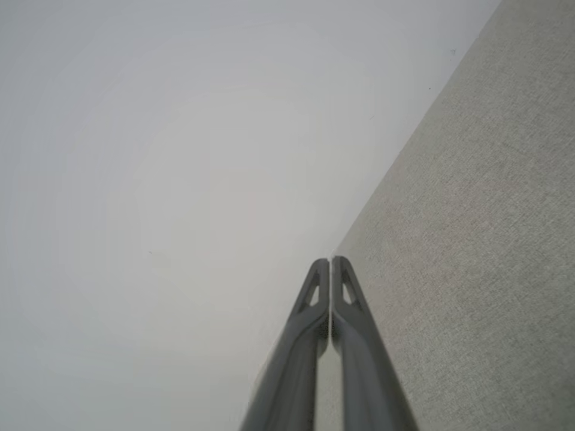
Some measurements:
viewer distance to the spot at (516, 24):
24.4 centimeters.
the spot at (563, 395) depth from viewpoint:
12.0 centimeters.
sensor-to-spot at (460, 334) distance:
18.2 centimeters.
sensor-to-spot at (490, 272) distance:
17.6 centimeters.
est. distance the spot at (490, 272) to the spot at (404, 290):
8.4 centimeters.
